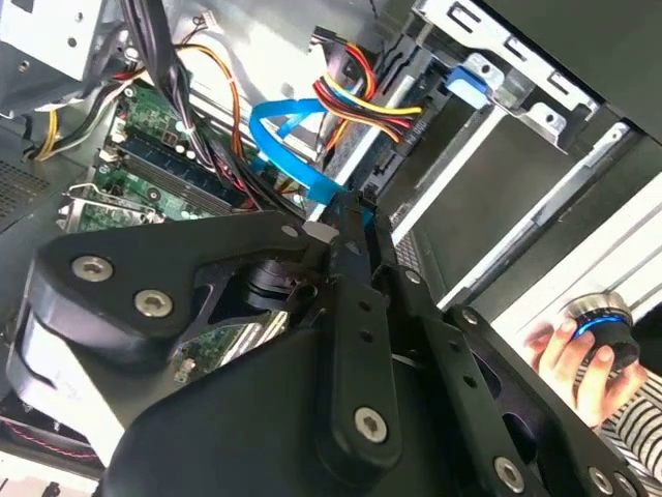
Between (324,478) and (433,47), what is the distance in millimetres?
172

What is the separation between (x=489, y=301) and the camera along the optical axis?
8.00 inches

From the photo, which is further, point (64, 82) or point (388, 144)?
point (64, 82)

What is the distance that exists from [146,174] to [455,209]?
24.0 centimetres

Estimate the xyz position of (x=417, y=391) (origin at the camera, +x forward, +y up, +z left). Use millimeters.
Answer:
(84, -30, -18)

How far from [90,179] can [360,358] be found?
1.158 feet

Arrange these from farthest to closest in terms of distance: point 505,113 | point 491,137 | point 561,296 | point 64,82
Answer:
point 561,296 > point 491,137 > point 64,82 > point 505,113

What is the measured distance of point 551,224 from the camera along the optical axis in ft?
0.592

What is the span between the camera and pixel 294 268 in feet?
0.355

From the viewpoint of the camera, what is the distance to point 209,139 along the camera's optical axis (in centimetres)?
26.9

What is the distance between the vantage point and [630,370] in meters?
0.413

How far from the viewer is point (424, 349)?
0.093 metres

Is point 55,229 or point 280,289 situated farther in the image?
point 55,229

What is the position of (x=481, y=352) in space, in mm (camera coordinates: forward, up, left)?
(110, -28, -41)

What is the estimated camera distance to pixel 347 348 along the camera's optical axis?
0.075 metres

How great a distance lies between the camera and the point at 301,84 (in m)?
0.314

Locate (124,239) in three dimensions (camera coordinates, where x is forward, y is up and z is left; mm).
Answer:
(78, 1, 39)

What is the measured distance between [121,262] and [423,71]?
14.8 centimetres

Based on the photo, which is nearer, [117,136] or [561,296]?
[117,136]

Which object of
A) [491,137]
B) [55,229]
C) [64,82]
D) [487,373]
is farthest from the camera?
[55,229]

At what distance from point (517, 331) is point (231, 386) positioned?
1.478ft

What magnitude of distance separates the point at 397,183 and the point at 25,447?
32.8 cm

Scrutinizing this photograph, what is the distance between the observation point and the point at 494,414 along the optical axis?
0.256 ft
